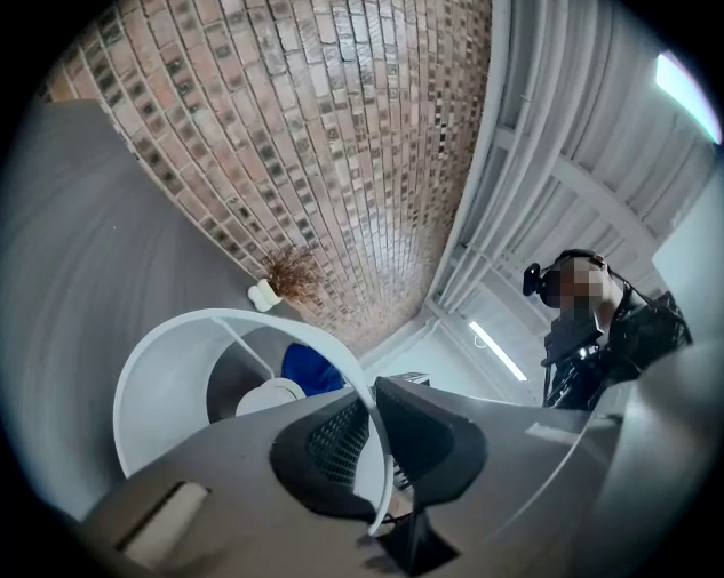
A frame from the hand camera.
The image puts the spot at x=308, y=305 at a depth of 121cm.
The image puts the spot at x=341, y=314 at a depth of 162cm.
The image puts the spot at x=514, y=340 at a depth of 224cm.
